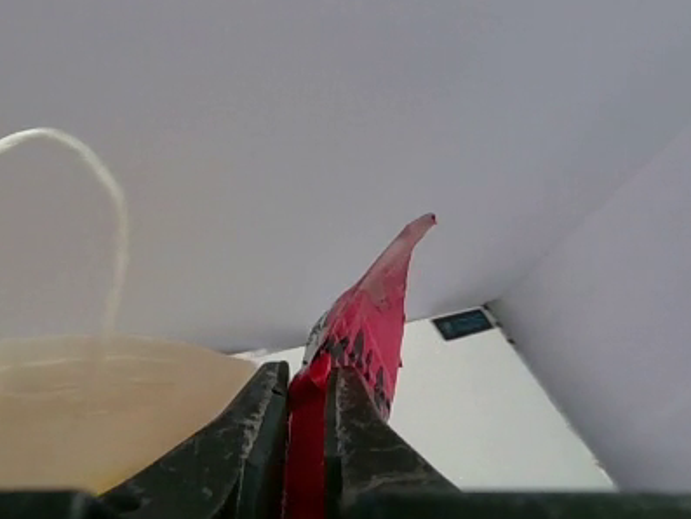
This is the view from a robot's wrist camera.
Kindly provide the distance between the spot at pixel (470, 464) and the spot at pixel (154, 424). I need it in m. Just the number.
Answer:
0.473
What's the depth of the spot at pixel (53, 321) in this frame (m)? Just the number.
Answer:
0.468
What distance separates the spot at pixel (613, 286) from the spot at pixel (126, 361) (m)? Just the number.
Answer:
0.705
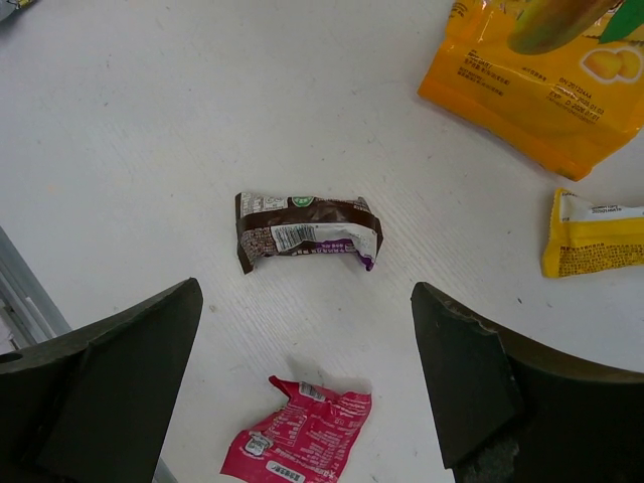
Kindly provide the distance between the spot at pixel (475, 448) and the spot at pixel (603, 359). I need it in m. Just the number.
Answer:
0.264
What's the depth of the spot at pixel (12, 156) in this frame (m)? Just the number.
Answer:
0.329
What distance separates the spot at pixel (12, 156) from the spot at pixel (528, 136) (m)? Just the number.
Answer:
0.408
